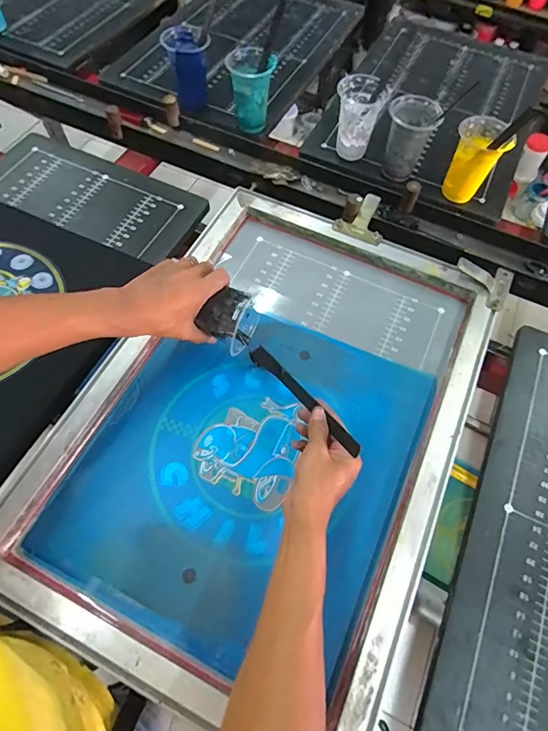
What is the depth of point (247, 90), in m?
0.755
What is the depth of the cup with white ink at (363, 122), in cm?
76.5
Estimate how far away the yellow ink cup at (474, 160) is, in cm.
71.1
